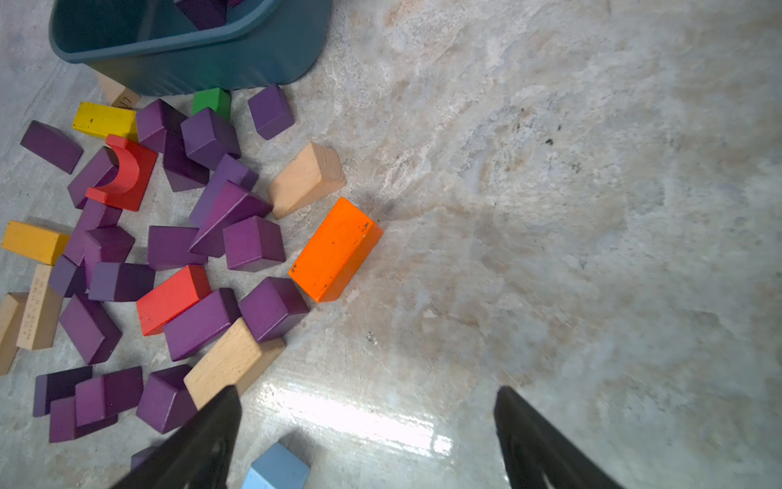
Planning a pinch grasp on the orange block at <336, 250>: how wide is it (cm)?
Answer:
Probably around 4.0 centimetres.
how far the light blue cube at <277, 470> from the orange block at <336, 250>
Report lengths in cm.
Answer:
That's roughly 15.0 centimetres.
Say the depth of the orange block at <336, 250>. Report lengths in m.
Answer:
Its depth is about 0.195 metres.
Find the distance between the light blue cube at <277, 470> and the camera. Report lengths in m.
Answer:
It's about 0.193 metres away.
